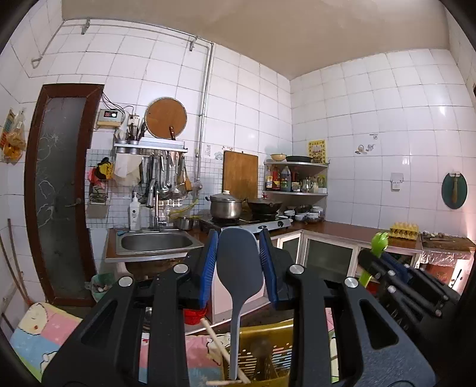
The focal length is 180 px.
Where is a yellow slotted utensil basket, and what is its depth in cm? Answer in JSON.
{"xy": [267, 342], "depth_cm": 21.1}
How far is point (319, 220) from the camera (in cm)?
187.0
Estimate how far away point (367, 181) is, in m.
1.576
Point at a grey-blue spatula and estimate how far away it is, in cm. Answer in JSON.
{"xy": [240, 268], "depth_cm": 10.6}
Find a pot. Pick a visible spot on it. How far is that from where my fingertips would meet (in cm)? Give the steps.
Where the fingertips would meet: pixel (237, 237), depth ≈ 13.1 cm
Pot: pixel (225, 206), depth ≈ 132.0 cm
Ahead = object depth - fingertip depth = 132.0 - 13.1 = 118.9 cm
Right of the fingertips ≈ -8.7 cm
Down from the fingertips ≈ 8.3 cm
Straight-line distance = √(ahead² + right² + down²) = √(118.9² + (-8.7)² + 8.3²) = 119.5 cm
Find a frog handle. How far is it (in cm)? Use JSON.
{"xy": [379, 240], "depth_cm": 13.3}
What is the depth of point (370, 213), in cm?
154.4
